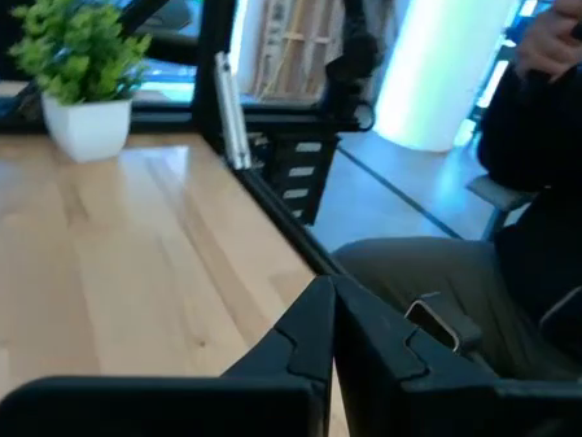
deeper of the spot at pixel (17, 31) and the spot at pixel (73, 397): spot at pixel (17, 31)
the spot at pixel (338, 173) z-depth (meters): 2.8
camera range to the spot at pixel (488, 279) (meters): 0.7
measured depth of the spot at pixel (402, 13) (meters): 3.5
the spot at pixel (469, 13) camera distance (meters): 3.0
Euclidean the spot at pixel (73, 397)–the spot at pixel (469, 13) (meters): 3.5
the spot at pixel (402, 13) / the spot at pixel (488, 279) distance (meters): 3.4
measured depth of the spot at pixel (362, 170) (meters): 2.9
